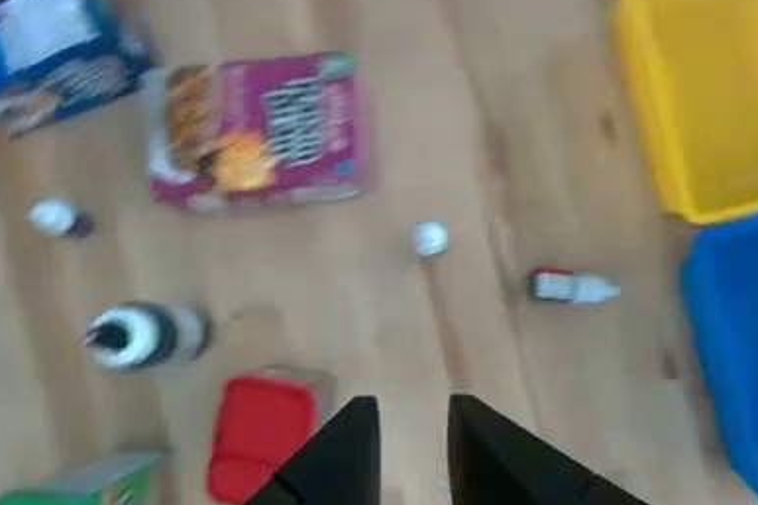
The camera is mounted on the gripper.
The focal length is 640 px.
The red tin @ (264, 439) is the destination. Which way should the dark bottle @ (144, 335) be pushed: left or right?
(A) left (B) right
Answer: B
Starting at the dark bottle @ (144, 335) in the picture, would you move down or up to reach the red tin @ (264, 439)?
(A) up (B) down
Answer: B
